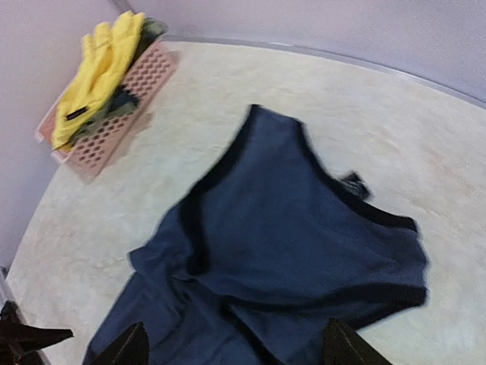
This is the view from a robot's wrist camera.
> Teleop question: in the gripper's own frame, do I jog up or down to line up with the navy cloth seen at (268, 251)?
down
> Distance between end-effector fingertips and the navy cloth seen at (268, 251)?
0.230 m
